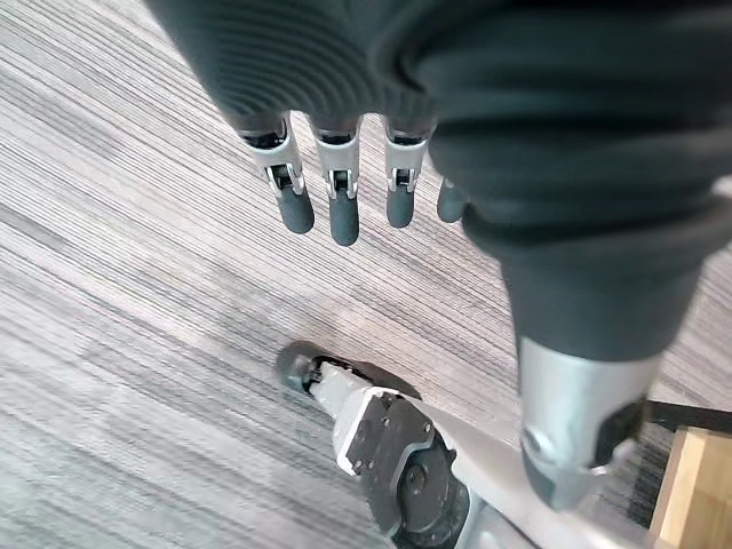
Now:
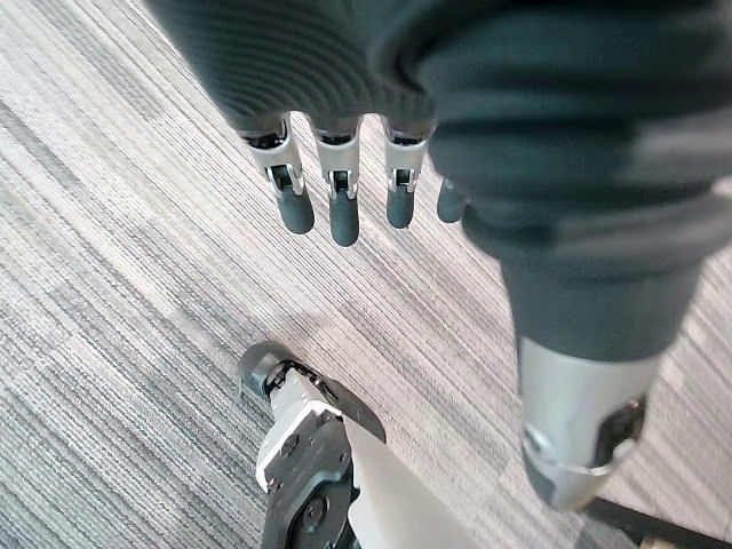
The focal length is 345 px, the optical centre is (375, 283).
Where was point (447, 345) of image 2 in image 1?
[461, 299]
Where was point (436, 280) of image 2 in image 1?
[438, 241]
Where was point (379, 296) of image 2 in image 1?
[384, 271]
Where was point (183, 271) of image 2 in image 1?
[195, 299]
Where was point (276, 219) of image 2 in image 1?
[265, 223]
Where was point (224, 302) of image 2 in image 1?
[242, 317]
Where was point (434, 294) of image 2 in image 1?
[437, 254]
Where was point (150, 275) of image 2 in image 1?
[165, 311]
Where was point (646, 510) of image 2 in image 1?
[677, 398]
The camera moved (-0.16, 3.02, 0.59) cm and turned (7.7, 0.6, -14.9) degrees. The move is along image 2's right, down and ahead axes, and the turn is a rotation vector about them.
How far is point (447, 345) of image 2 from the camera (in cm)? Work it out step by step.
Match in image 1: (461, 299)
Lens distortion: small
With the camera's turn undone = (461, 299) rotated by (-7.7, -0.6, 14.9) degrees = (446, 367)
Parallax in y = 367 - 345 = 22 px
Pixels from centre = 367 - 283 = 84 px
Depth = (focal length * move down - pixels from centre * move ahead) / parallax = (345 * 3.02 - 84 * 0.59) / 22 = (1041.9 - 49.56) / 22 = 992.34 / 22 = 45.1 cm
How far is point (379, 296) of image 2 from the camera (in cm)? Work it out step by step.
Match in image 1: (384, 271)
Lens distortion: small
With the camera's turn undone = (384, 271) rotated by (-7.7, -0.6, 14.9) degrees = (377, 319)
Parallax in y = 319 - 296 = 23 px
Pixels from centre = 319 - 283 = 36 px
Depth = (focal length * move down - pixels from centre * move ahead) / parallax = (345 * 3.02 - 36 * 0.59) / 23 = (1041.9 - 21.24) / 23 = 1020.66 / 23 = 44.4 cm
